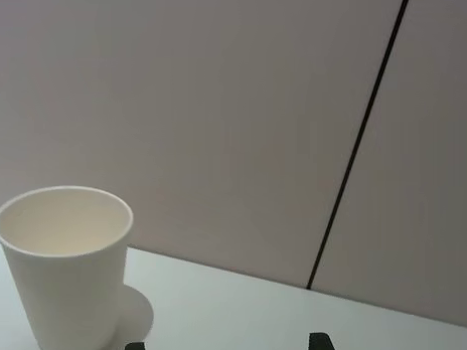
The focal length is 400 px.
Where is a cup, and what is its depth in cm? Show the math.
Position in the image: (62, 234)
Edges: (48, 187), (109, 339)
Span in the image = √((109 - 48)² + (339 - 187)²) = 164 px
Physical span ≈ 12.6 cm
Distance = focal length · physical span / span in the image = 400 · 12.6 / 164 = 30.7 cm
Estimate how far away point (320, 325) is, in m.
0.377
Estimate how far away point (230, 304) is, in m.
0.381
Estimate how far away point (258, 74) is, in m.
0.306
